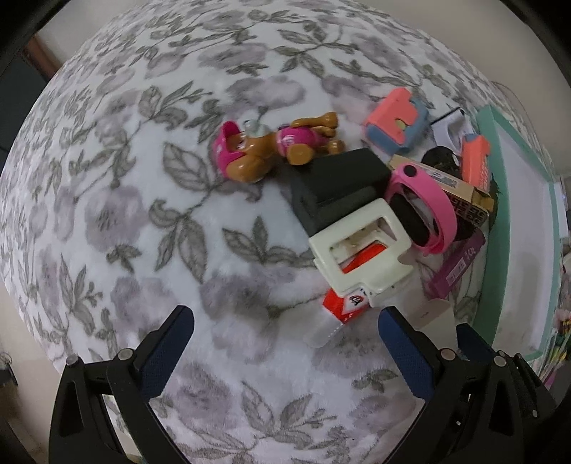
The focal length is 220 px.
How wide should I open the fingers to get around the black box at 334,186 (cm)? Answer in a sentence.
The black box at 334,186 has a width of 3.7 cm.

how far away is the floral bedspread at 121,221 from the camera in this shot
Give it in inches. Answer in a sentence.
The depth of the floral bedspread at 121,221 is 5.7 in.

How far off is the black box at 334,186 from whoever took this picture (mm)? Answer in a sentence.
Seen from the camera, the black box at 334,186 lies at a depth of 114 mm.

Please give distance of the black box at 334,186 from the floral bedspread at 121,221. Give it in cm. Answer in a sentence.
Between the black box at 334,186 and the floral bedspread at 121,221, the distance is 16.6 cm.

